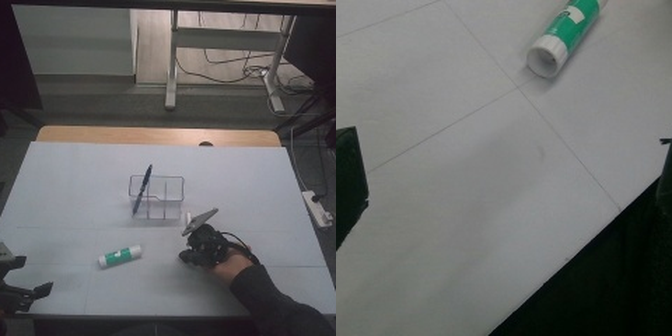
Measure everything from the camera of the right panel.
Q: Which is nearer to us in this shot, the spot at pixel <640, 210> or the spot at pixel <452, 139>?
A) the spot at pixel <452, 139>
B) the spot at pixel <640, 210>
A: A) the spot at pixel <452, 139>
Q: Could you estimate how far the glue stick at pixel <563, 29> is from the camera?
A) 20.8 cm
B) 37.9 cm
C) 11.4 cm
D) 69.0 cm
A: A) 20.8 cm
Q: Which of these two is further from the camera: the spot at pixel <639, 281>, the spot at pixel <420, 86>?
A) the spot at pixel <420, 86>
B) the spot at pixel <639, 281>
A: B) the spot at pixel <639, 281>
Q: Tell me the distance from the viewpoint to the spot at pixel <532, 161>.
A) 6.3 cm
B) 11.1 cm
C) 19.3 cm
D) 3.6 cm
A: C) 19.3 cm
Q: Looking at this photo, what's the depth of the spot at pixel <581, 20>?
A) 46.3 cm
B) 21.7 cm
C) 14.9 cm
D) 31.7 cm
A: B) 21.7 cm
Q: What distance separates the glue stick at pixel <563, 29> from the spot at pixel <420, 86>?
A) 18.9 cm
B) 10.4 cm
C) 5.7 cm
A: B) 10.4 cm
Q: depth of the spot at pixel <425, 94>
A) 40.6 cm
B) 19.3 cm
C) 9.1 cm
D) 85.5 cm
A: B) 19.3 cm
